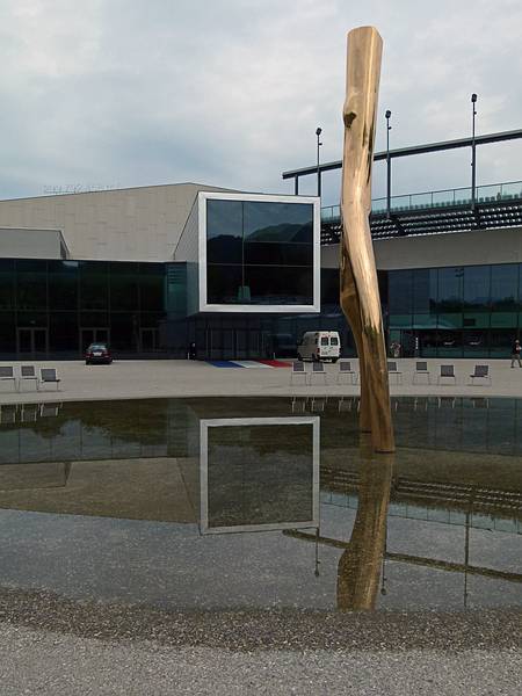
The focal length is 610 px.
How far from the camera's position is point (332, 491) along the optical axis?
7.36 meters

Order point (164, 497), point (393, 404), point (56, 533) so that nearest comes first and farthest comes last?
point (56, 533), point (164, 497), point (393, 404)

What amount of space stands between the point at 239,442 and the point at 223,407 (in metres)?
4.93

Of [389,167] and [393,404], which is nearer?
[393,404]

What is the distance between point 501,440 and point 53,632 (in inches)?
355

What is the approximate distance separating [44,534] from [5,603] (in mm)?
1525

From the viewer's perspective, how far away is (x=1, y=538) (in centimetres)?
579

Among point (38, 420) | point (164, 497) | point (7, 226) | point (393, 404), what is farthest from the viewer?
point (7, 226)

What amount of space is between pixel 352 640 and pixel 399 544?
6.18 feet

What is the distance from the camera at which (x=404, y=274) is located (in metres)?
49.3

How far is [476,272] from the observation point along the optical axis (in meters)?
46.8

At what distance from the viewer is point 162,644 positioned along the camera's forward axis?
3768 mm

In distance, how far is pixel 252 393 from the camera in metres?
18.8

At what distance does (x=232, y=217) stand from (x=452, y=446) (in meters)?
26.2

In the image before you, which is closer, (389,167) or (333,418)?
(333,418)

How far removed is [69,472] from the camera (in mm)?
8430

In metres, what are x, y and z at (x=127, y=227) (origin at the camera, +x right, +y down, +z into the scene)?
(-11.70, -10.48, 53.62)

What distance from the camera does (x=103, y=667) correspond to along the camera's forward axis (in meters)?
3.50

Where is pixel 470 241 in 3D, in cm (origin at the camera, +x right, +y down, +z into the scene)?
(1601, -812, 4697)

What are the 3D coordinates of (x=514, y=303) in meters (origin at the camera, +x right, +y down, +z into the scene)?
(18.72, -3.30, 45.38)

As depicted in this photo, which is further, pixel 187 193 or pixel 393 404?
pixel 187 193

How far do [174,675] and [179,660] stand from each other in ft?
0.54

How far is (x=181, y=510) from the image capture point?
6613 mm
